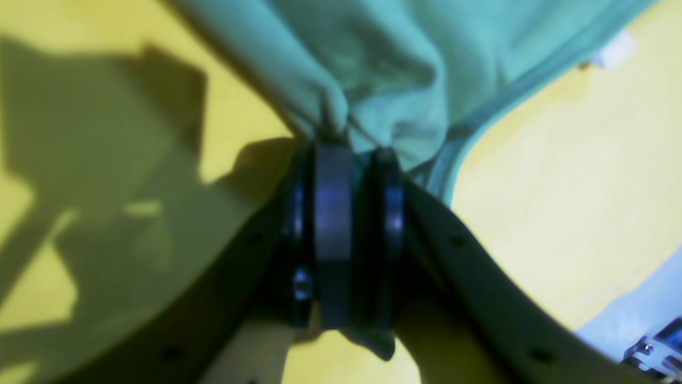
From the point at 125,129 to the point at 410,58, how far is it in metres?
0.073

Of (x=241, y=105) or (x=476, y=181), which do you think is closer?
(x=241, y=105)

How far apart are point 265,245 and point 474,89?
0.082m

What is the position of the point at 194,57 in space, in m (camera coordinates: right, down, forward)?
(-0.035, -0.032, 0.105)

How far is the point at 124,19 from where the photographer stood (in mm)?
97

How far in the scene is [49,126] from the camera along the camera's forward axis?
0.101 meters

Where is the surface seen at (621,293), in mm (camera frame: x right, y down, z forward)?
(180, 65, 279)

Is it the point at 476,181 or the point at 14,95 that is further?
the point at 476,181

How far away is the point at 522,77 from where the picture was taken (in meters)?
0.134

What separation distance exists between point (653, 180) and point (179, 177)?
9.19 inches

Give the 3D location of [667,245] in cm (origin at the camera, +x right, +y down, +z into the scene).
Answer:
(20.9, 3.4, 27.7)

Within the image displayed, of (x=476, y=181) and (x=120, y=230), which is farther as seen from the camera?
(x=476, y=181)

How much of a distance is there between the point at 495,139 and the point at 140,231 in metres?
0.121

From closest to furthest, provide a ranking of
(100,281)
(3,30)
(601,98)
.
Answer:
(3,30) → (100,281) → (601,98)

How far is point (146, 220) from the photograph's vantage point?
0.121 meters

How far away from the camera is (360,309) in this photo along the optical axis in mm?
100

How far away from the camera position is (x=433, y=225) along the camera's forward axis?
87 mm

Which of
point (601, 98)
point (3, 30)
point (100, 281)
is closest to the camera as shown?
point (3, 30)

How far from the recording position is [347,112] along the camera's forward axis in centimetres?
11.6

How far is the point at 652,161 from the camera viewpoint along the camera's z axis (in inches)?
8.55

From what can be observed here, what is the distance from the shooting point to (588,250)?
0.762 ft

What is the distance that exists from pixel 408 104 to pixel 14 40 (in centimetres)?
9.0
